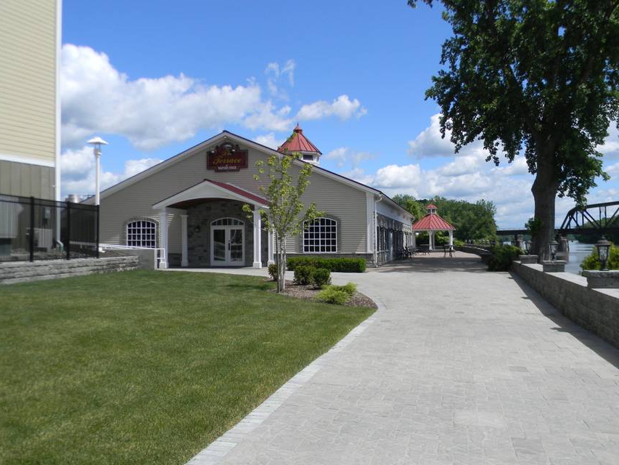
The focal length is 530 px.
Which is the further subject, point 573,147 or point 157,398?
point 573,147

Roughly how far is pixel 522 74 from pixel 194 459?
26940 mm

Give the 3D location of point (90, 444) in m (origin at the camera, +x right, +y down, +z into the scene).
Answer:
(-1.73, 1.67, 4.22)

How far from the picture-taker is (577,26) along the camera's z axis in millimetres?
24177

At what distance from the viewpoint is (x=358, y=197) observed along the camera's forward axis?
25872 millimetres

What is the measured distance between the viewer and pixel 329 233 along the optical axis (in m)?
26.3

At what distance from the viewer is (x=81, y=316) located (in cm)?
895

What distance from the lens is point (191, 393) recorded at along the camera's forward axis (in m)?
5.60

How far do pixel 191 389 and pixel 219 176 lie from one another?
22.7 meters

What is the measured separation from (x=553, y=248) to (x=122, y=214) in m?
21.5

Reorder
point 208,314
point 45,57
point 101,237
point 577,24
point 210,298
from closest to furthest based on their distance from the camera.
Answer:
point 208,314
point 210,298
point 45,57
point 577,24
point 101,237

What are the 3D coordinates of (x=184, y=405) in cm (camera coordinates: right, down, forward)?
(-123, 170, 524)

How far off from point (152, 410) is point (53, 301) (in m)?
6.04

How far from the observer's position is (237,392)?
18.7 ft

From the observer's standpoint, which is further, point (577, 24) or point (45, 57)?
point (577, 24)

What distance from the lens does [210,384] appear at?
594cm

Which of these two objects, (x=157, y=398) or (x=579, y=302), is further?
(x=579, y=302)

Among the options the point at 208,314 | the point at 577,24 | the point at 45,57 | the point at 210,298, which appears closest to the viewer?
the point at 208,314

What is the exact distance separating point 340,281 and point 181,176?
13.0m

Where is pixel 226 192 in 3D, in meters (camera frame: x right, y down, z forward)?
(-3.80, -1.85, 24.38)

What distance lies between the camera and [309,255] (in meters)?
26.4

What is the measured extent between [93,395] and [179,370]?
1.20 metres

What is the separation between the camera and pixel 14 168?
55.2ft
